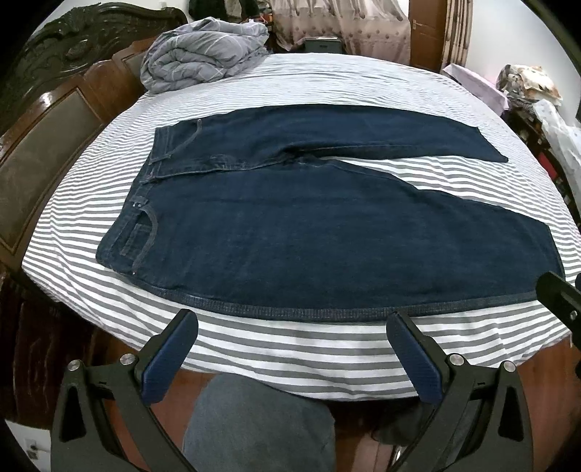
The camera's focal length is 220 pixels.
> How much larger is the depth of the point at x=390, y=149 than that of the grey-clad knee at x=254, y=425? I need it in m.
Approximately 0.200 m.
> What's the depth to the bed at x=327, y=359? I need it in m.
Roughly 0.214 m from the viewpoint.
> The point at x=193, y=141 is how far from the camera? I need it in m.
0.395 m.
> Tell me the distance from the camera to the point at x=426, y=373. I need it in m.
Somewhere near 0.065 m.
